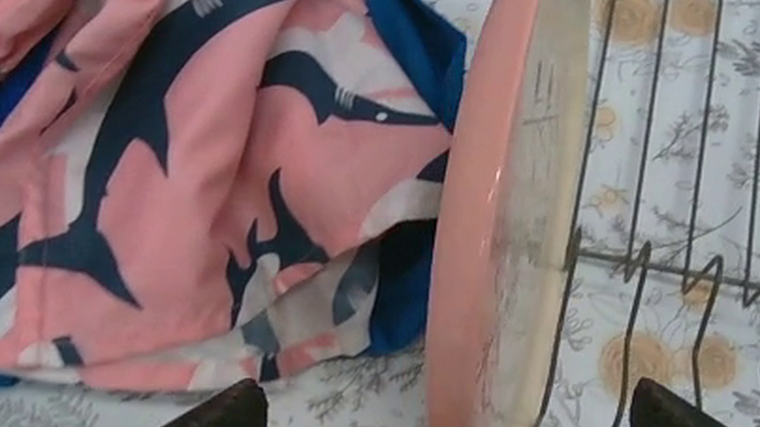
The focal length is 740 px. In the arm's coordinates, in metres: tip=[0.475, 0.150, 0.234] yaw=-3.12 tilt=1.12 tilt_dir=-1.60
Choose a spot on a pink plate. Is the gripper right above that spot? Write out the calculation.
Pink plate: pixel (520, 125)
Spot straight below the gripper: (431, 415)
Error right in the picture: about 0.021 m
Error up in the picture: about 0.071 m
Picture right, in the arm's axes = (cos(yaw), sin(yaw)) = (cos(-3.12), sin(-3.12)) = (-1.000, -0.022)
Picture up, in the arm's axes = (-sin(yaw), cos(yaw)) = (0.022, -1.000)
Move = error right * picture right + error up * picture up = 0.021 * (-1.000, -0.022) + 0.071 * (0.022, -1.000) = (-0.019, -0.071) m
Target = tip + move = (0.475, 0.150) + (-0.019, -0.071) = (0.456, 0.079) m
Length of the move = sqrt((-0.019)^2 + (-0.071)^2) = 0.073 m
Lined up (within 0.02 m)? 0.073 >= 0.02, so no
